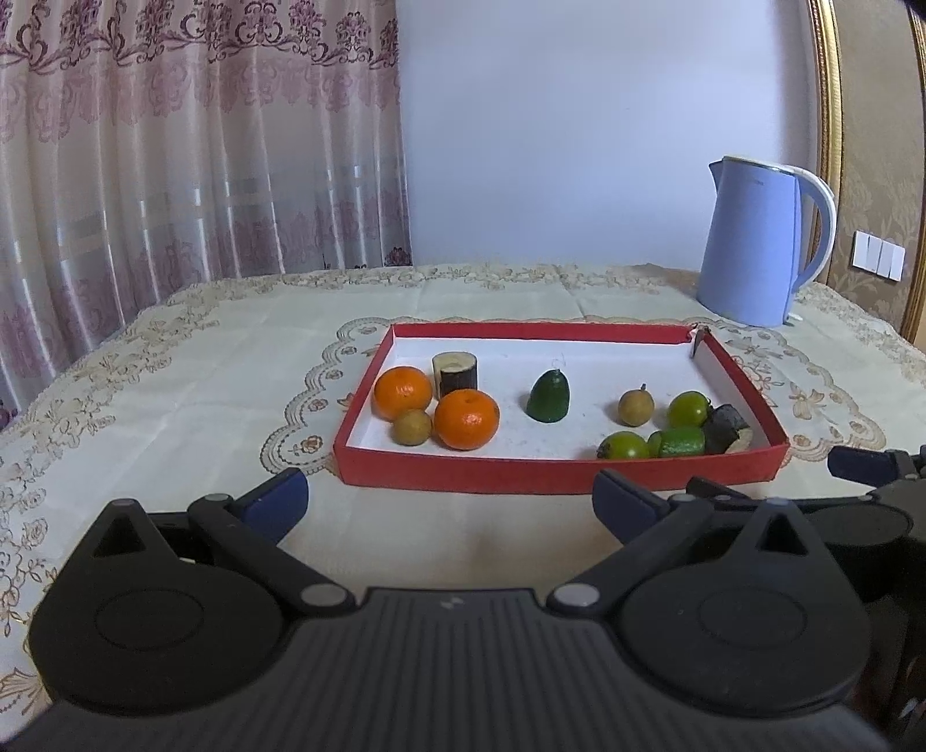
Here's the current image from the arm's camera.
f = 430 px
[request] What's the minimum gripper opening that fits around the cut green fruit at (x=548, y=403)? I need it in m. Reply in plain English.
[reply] From the image, the width of the cut green fruit at (x=548, y=403) is estimated at 0.031 m.
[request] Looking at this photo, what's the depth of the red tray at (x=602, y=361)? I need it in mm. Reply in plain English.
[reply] The red tray at (x=602, y=361) sits 405 mm from the camera.
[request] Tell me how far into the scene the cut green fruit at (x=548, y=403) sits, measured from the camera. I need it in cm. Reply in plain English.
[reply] The distance from the camera to the cut green fruit at (x=548, y=403) is 31.9 cm.
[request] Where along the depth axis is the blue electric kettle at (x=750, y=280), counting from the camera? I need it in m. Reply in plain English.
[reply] Looking through the camera, the blue electric kettle at (x=750, y=280) is about 0.481 m away.
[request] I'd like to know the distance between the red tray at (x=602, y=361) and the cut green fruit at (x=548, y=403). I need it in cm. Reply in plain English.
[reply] The distance from the red tray at (x=602, y=361) to the cut green fruit at (x=548, y=403) is 11.8 cm.
